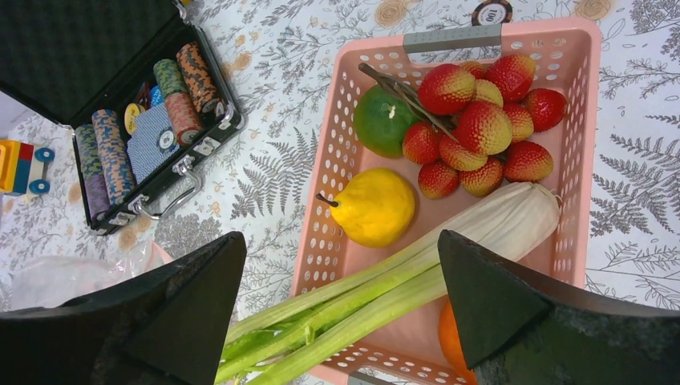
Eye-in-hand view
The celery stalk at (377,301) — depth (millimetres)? ~273 millimetres
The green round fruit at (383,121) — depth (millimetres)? ~324 millimetres
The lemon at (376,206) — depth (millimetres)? ~298 millimetres
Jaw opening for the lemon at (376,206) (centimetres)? ~7.3 centimetres
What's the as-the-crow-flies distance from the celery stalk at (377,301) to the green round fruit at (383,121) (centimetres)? ~16.1 centimetres
